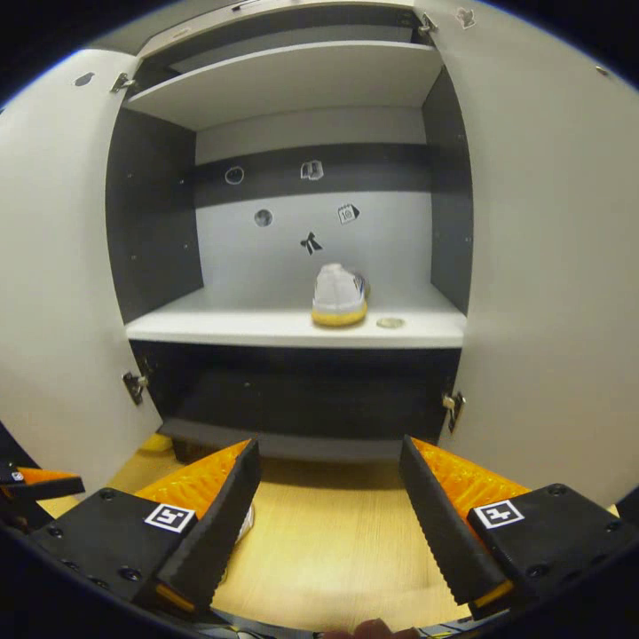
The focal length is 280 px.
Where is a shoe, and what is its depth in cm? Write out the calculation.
Pixel: (338, 296)
Edges: (314, 295), (367, 295)
Size in the image = 367 - 314 = 53 px
Actual size ≈ 5.7 cm
Distance from the camera = focal length · actual size / size in the image = 280 · 5.7 / 53 = 30.1 cm
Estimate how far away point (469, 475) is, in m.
0.09
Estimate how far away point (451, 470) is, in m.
0.10
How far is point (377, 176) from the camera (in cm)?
46.6
